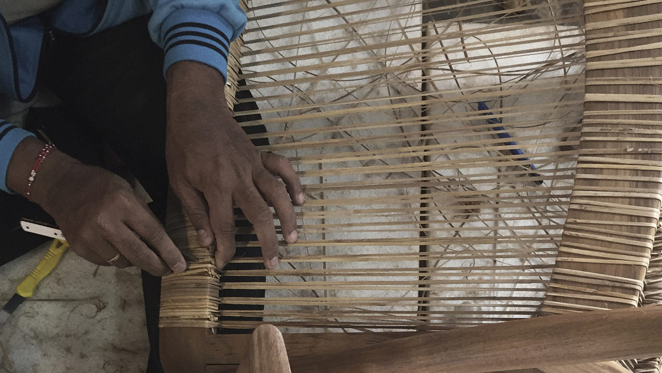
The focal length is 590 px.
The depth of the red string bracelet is 57 cm.
